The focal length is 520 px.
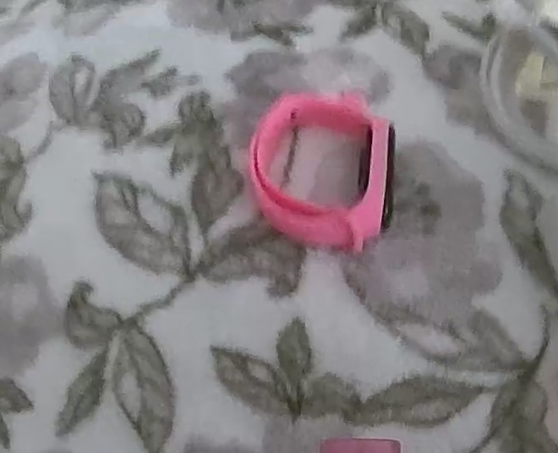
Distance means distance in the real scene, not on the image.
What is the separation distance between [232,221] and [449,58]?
12.7 centimetres

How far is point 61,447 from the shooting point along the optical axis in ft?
0.478

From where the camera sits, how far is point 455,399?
5.64 inches

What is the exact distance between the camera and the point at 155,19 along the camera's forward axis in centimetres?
25.6

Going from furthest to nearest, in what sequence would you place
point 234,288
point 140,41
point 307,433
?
point 140,41 > point 234,288 > point 307,433

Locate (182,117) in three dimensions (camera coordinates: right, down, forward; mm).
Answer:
(-41, -47, 214)

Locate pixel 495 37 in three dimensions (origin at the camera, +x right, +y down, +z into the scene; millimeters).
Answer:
(80, -79, 183)

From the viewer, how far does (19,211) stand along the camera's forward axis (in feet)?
0.650

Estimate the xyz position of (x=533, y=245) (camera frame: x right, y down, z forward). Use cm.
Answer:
(9.0, 0.3, 17.0)

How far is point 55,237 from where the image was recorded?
0.619 feet

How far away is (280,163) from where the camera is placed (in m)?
0.195

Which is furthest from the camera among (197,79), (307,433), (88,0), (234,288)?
(88,0)

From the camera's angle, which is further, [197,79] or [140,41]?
[140,41]

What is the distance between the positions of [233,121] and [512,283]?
4.87 inches

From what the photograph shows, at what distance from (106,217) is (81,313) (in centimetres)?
3.9

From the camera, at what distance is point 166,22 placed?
25.3 cm

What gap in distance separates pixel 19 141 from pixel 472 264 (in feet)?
0.660

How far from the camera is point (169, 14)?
25.7 cm

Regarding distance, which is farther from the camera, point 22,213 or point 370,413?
point 22,213

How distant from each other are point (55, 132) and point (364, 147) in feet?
0.447

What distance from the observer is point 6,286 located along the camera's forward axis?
180 millimetres

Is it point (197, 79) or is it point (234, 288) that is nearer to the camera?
point (234, 288)

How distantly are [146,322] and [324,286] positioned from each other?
0.195 feet
